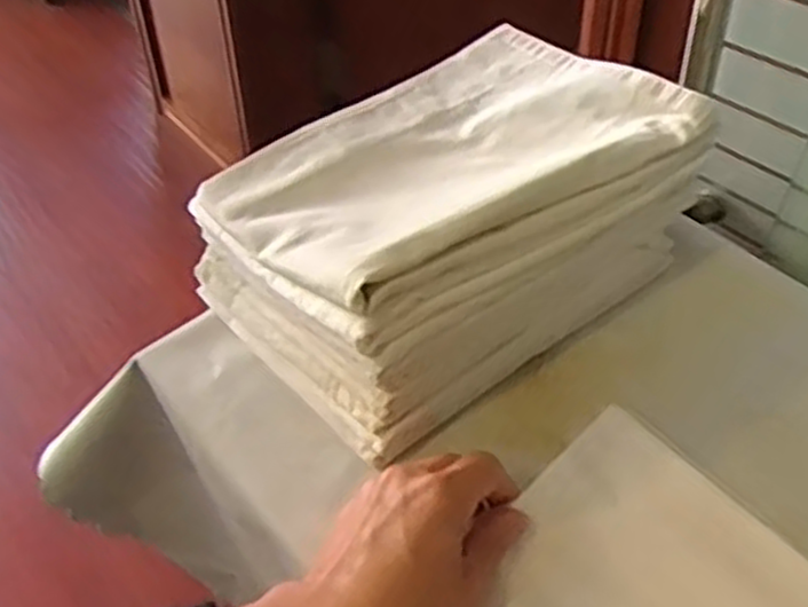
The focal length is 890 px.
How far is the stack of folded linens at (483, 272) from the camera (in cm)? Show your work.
Edges: (277, 375), (689, 88)
Actual size ≈ 34.0 cm
Apparent size = sqrt((689 - 277)^2 + (375 - 88)^2) = 502 px
Distance from the camera = focal length * actual size / apparent size = 890 * 34.0 / 502 = 60.3 cm
